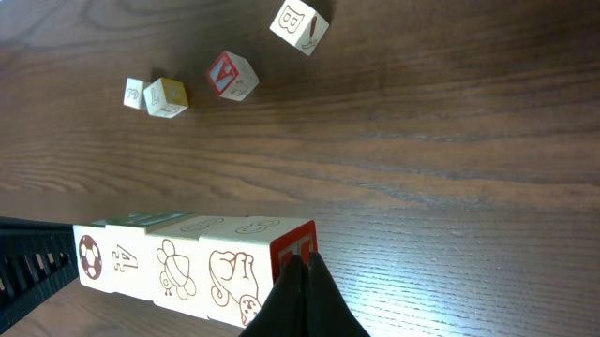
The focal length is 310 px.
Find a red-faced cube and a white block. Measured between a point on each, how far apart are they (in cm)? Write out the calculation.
Red-faced cube: at (232, 78), depth ~ 26.4 cm
White block: at (165, 97), depth ~ 30.6 cm
Difference across the image ~ 7.7 cm
Depth difference = 30.6 - 26.4 = 4.2 cm
Distance = sqrt(difference across the image**2 + depth difference**2) = sqrt(7.7**2 + 4.2**2) = 8.8 cm
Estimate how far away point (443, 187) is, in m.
0.213
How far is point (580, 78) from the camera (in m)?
0.177
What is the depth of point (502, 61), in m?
0.195
